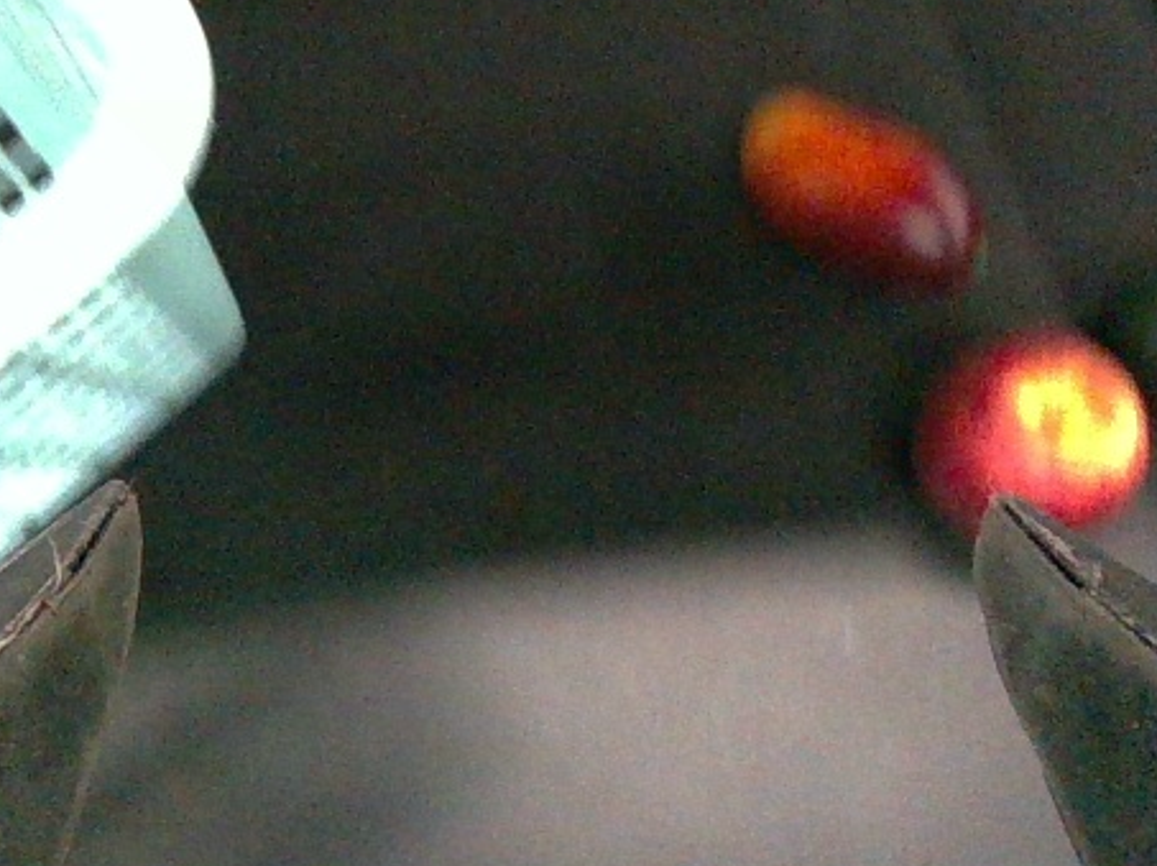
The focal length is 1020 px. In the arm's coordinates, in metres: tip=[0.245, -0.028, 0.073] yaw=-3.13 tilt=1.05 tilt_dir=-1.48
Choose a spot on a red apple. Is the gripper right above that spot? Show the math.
Red apple: at (1035, 422)
Going straight down, the gripper lands at: (604, 785)
Error right in the picture ≈ 0.163 m
Error up in the picture ≈ 0.116 m
Picture right, in the arm's axes = (cos(yaw), sin(yaw)) = (cos(-3.13), sin(-3.13)) = (-1.000, -0.012)
Picture up, in the arm's axes = (-sin(yaw), cos(yaw)) = (0.012, -1.000)
Move = error right · picture right + error up · picture up = 0.163 · (-1.000, -0.012) + 0.116 · (0.012, -1.000) = (-0.162, -0.118) m
New position = tip + move = (0.245, -0.028) + (-0.162, -0.118) = (0.083, -0.146) m
Length of the move = √((-0.162)² + (-0.118)²) = 0.200 m
Lined up (within 0.02 m)? 0.200 ≥ 0.02, so no
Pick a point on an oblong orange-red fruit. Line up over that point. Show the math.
Oblong orange-red fruit: at (856, 187)
Going straight down, the gripper lands at: (604, 785)
Error right in the picture ≈ 0.123 m
Error up in the picture ≈ 0.234 m
Picture right, in the arm's axes = (cos(yaw), sin(yaw)) = (cos(-3.13), sin(-3.13)) = (-1.000, -0.012)
Picture up, in the arm's axes = (-sin(yaw), cos(yaw)) = (0.012, -1.000)
Move = error right · picture right + error up · picture up = 0.123 · (-1.000, -0.012) + 0.234 · (0.012, -1.000) = (-0.120, -0.235) m
New position = tip + move = (0.245, -0.028) + (-0.120, -0.235) = (0.125, -0.263) m
Length of the move = √((-0.120)² + (-0.235)²) = 0.264 m
Already lined up (within 0.02 m)? 0.264 ≥ 0.02, so no
